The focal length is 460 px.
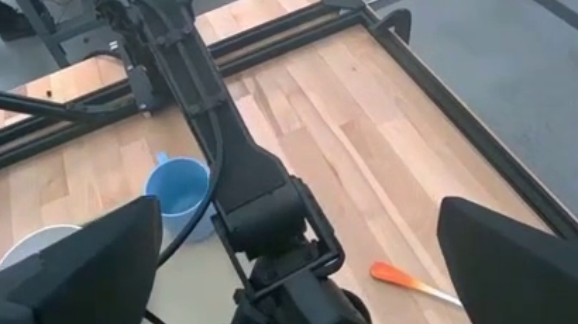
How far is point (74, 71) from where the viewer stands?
0.829 metres

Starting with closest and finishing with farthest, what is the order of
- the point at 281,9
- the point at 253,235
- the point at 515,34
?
the point at 253,235
the point at 281,9
the point at 515,34

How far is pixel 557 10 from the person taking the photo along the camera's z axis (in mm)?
2050

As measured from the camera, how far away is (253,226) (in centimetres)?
34.4

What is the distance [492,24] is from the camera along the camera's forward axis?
6.674 feet

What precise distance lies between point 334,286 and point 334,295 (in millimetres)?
12

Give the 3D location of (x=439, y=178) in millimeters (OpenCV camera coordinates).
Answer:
(204, 22, 643)

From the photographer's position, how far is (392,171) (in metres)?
0.655

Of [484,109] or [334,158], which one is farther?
[484,109]

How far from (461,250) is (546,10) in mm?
2343

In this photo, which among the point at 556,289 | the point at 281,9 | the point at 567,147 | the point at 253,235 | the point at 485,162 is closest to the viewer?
the point at 556,289

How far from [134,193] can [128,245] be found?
2.025ft

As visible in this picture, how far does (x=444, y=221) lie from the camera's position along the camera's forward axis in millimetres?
107

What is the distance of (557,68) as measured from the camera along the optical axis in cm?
186.1

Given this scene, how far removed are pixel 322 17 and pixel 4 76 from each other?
1815 mm

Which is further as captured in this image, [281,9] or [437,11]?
[437,11]

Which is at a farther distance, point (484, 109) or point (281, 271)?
point (484, 109)

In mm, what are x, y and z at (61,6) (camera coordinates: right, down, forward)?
(-1088, -744, 2043)

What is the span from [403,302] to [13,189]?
0.608 meters

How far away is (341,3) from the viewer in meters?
0.836

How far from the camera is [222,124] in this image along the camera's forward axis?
1.178ft

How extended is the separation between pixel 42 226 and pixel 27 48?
1.818 metres

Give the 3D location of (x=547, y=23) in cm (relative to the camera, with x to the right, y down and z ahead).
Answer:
(110.5, -59.8, 201.0)
